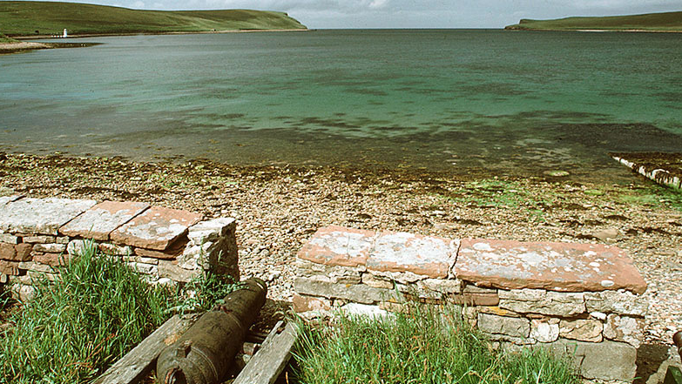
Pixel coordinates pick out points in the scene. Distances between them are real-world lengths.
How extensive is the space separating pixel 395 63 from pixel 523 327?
42773 millimetres

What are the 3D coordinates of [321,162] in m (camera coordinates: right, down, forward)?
(-0.42, -0.70, 10.92)

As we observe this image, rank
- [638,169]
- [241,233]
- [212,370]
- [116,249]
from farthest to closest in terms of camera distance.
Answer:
[638,169] > [241,233] > [116,249] > [212,370]

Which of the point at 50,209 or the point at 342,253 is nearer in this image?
the point at 342,253

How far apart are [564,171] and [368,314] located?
25.5 ft

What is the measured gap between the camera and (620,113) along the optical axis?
17.0 meters

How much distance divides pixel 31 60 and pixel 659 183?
165 feet

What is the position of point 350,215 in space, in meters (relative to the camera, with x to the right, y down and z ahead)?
(0.18, 0.37, 7.40)

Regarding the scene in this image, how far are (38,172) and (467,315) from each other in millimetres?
9975

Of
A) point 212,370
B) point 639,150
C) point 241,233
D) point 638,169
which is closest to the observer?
point 212,370

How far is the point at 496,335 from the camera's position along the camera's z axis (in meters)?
3.46

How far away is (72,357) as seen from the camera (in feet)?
11.8

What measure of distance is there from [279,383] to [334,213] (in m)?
4.08

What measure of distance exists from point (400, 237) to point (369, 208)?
367 cm

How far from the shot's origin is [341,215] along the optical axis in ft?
24.3

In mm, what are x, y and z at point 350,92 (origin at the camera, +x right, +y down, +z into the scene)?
(567, -5156, 23807)

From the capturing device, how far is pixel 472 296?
3455mm

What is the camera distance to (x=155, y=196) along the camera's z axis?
861 cm

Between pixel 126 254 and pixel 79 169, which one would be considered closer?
pixel 126 254

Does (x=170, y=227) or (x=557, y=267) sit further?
(x=170, y=227)

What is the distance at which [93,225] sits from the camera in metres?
4.46

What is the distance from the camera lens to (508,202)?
7833 millimetres

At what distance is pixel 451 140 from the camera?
1297cm
